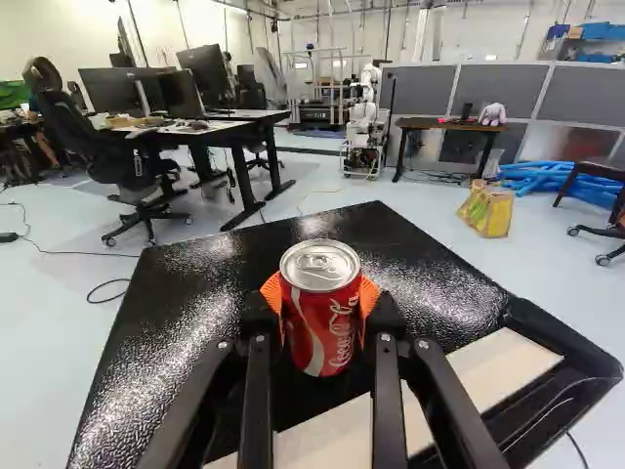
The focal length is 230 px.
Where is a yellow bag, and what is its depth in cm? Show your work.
Position in the image: (488, 211)
Edge pixels: (463, 200), (511, 220)
Span in pixels = sqrt((511 - 463)^2 + (220 - 200)^2) = 52 px
Physical span ≈ 41.8 cm
Depth = focal length * physical span / span in pixels = 230 * 41.8 / 52 = 184.9 cm
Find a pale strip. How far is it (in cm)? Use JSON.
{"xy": [503, 367], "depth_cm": 21.7}
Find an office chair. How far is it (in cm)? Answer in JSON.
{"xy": [99, 150], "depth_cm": 144.4}
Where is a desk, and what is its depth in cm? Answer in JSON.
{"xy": [234, 136], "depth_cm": 152.3}
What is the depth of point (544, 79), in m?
2.31
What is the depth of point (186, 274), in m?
0.34
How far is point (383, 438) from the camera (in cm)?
8.3
